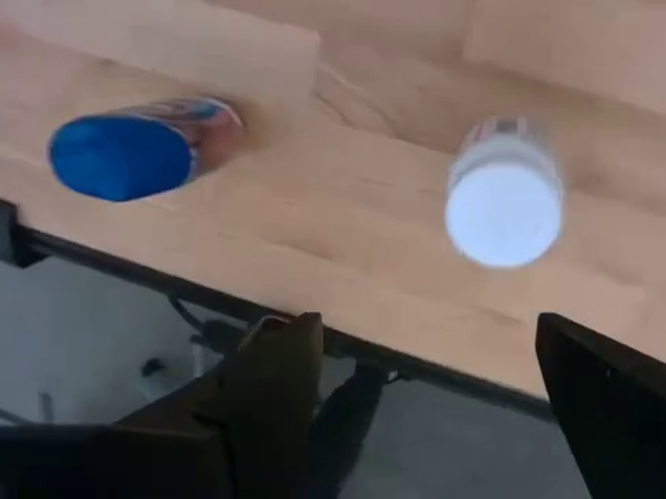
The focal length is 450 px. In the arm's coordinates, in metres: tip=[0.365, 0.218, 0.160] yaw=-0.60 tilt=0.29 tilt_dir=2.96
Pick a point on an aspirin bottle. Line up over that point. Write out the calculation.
Aspirin bottle: at (505, 212)
Going straight down, the gripper lands at: (470, 213)
Error right in the image ≈ 0.014 m
Error up in the image ≈ 0.001 m
Image right, in the arm's axes = (cos(yaw), sin(yaw)) = (cos(-0.60), sin(-0.60)) = (0.825, -0.565)
Image up, in the arm's axes = (-sin(yaw), cos(yaw)) = (0.565, 0.825)
Move = error right × image right + error up × image up = 0.014 × (0.825, -0.565) + 0.001 × (0.565, 0.825) = (0.012, -0.007) m
Target = tip + move = (0.365, 0.218) + (0.012, -0.007) = (0.377, 0.211) m
Length of the move = √(0.012² + (-0.007)²) = 0.014 m
Lined up before moving (within 0.02 m)? 0.014 < 0.02, so yes
